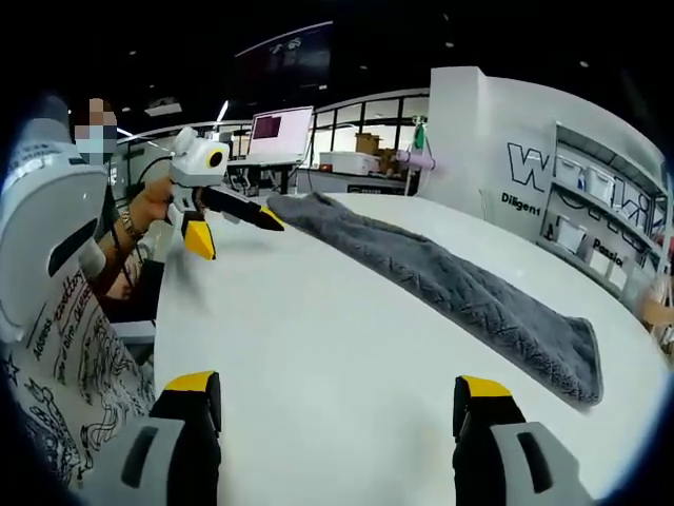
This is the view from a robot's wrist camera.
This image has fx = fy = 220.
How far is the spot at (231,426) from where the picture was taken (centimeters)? Approx. 9.8 centimeters
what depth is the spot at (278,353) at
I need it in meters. Approx. 0.158 meters
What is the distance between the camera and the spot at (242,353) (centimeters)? Approx. 15.2 centimeters
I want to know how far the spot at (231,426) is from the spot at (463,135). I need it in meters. Approx. 3.040 meters
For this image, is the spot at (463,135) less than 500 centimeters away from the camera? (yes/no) Yes
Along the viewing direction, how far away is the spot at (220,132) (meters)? Approx. 4.984 meters
